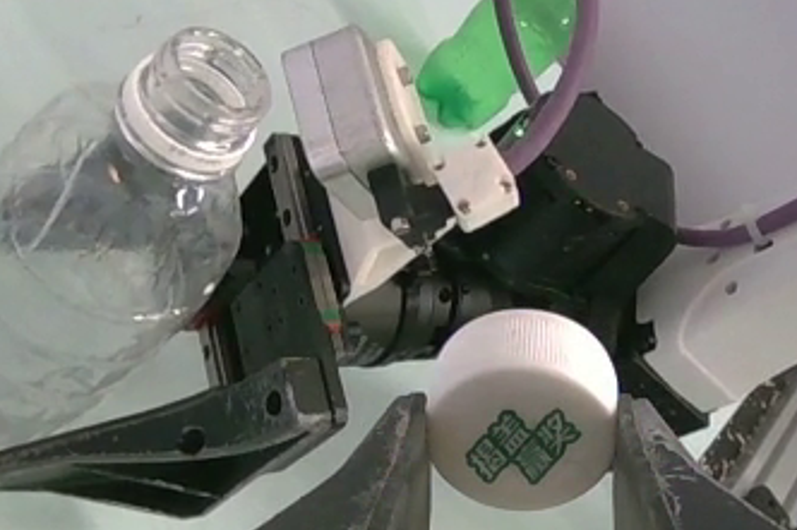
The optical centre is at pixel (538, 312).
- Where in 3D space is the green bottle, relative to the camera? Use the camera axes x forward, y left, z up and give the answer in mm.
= 609, 48, 149
